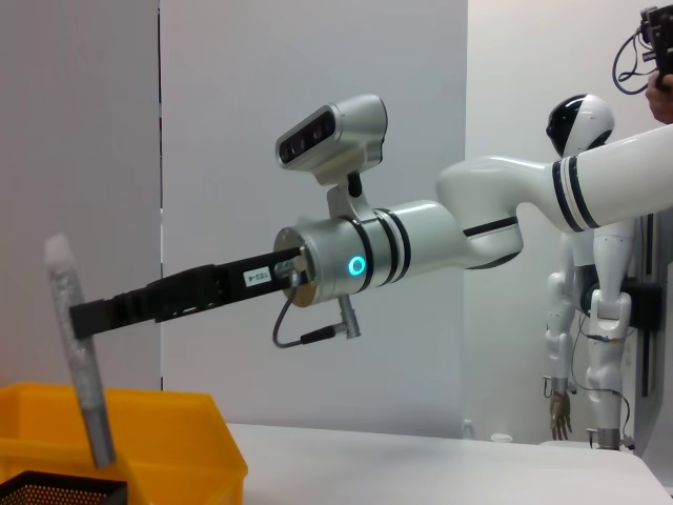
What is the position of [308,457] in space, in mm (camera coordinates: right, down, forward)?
(-24, 232, 739)

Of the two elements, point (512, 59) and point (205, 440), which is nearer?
point (205, 440)

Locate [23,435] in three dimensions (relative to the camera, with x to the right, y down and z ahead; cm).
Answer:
(-26.9, 15.8, 56.9)

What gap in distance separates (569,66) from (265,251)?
2145mm

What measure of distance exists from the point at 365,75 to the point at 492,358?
2025 mm

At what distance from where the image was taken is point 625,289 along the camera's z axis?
75.88 inches

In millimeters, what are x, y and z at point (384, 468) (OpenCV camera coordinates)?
(60, 234, 705)

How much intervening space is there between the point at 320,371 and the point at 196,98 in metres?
0.401

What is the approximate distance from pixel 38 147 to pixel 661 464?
1917 mm

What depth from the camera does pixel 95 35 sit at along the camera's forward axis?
28.26 inches

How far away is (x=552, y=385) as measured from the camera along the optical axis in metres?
2.394

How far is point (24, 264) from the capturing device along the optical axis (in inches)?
23.55

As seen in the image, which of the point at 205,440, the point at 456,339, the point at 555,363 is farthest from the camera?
the point at 555,363

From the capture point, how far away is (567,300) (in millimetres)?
2318

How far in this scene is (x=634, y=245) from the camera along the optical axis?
6.187ft

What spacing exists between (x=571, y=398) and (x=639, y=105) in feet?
3.868

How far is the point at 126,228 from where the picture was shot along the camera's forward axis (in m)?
0.777

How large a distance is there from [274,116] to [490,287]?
6.452 feet

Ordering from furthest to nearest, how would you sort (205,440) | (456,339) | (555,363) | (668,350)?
(555,363), (668,350), (456,339), (205,440)

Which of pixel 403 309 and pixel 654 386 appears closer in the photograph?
pixel 403 309

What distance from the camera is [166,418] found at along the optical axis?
540 millimetres

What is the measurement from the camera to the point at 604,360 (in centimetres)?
177.6

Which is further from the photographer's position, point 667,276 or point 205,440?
point 667,276
